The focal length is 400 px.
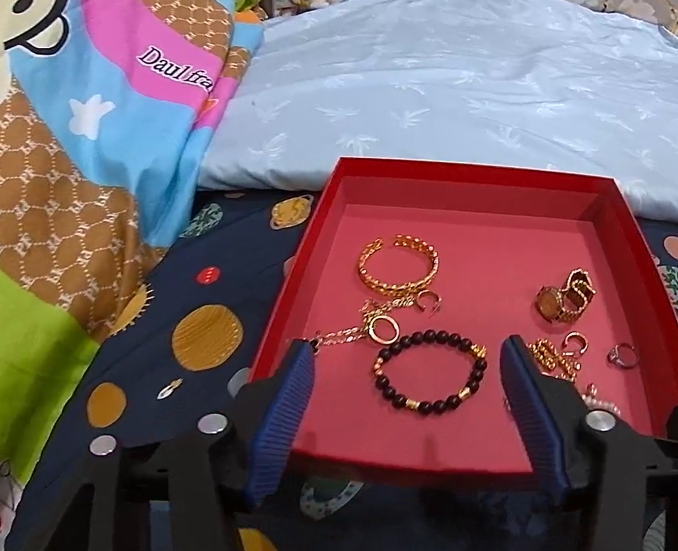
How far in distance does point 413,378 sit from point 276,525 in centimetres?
12.1

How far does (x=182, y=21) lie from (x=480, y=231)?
493mm

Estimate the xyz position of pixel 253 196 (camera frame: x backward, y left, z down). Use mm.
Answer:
(-392, 87, -77)

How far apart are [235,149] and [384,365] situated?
0.858 ft

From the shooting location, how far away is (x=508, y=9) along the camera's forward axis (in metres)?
0.736

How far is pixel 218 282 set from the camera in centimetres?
31.6

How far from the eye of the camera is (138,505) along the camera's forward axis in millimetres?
68

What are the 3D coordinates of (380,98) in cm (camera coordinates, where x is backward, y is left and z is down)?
(-43.2, -4.4, -20.5)

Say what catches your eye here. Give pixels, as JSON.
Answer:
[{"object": "black bead bracelet", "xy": [431, 370]}]

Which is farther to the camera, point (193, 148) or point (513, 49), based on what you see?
point (513, 49)

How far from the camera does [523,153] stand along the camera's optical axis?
1.112 feet

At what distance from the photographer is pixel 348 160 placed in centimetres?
32.8

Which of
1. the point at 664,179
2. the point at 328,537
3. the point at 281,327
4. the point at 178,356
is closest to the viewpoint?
the point at 328,537

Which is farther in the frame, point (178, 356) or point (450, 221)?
point (450, 221)

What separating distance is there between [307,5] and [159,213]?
34.74 inches

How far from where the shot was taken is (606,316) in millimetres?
242

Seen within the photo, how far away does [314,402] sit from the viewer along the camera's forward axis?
0.234 m

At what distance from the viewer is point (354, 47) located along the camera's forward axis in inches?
23.19
